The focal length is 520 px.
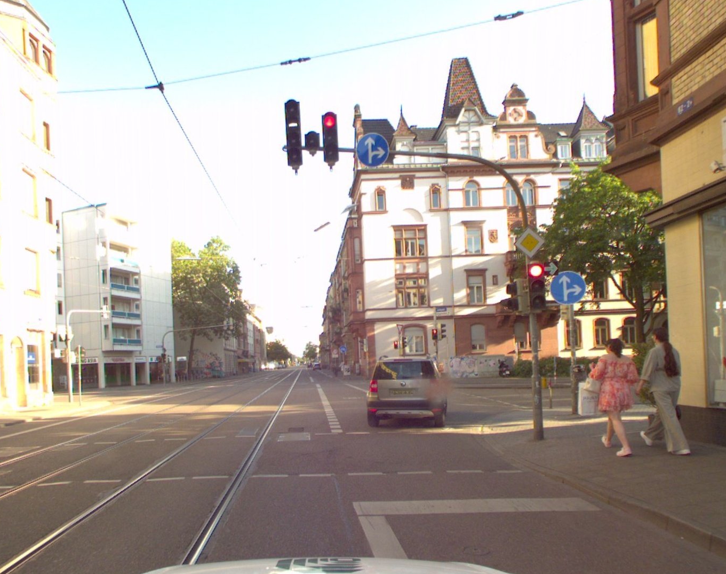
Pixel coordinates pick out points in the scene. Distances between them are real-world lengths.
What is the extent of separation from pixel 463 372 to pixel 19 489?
34.3m

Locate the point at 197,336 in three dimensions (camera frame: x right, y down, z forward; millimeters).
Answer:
(-25026, 7409, 75209)

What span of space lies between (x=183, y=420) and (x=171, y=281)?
5069 centimetres

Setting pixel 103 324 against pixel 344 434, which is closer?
pixel 344 434

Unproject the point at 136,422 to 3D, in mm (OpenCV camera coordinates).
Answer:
(-6797, 3983, 14536)

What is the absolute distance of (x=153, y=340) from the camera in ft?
187

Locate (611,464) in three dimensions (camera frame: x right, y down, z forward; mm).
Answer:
(3287, 2353, 7004)

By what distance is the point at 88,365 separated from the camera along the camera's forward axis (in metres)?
52.6

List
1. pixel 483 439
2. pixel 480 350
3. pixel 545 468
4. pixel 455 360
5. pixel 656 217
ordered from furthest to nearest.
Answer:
1. pixel 480 350
2. pixel 455 360
3. pixel 483 439
4. pixel 656 217
5. pixel 545 468

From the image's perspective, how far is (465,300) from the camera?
43.4 m

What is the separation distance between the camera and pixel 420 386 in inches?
449

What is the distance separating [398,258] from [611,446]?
3572 centimetres

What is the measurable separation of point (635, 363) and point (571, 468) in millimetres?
1837

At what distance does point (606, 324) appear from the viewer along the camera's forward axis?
1780 inches

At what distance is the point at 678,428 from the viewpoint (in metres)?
7.19

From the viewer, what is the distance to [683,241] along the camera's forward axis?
824cm

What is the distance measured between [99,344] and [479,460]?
1968 inches

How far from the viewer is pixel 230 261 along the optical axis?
70.8 metres

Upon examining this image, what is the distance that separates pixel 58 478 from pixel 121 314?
159 feet

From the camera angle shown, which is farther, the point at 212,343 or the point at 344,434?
the point at 212,343

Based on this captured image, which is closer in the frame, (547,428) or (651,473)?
(651,473)

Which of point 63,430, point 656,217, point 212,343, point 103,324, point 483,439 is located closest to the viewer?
point 656,217

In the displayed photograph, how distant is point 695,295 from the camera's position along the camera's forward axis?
7.97 metres
